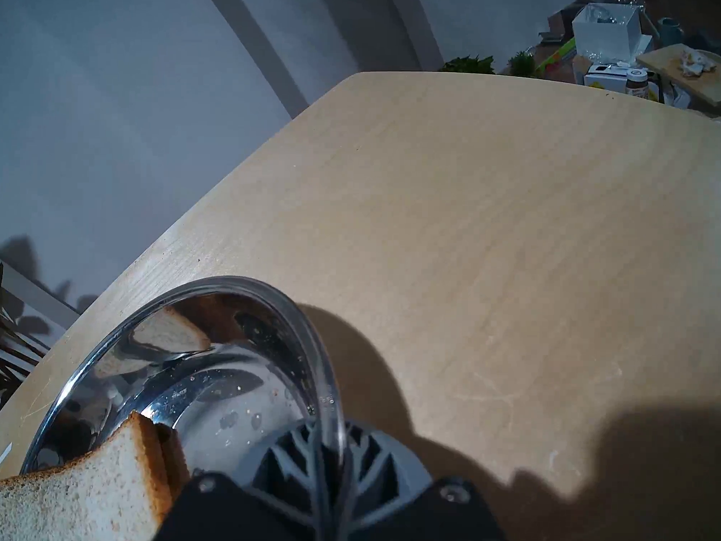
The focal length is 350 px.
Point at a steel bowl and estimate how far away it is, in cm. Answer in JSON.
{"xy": [222, 361], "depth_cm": 16.3}
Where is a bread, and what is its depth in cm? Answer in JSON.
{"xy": [101, 504], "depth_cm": 12.1}
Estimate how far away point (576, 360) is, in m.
0.104
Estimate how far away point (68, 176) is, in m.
1.237
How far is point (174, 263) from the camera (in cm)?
29.3
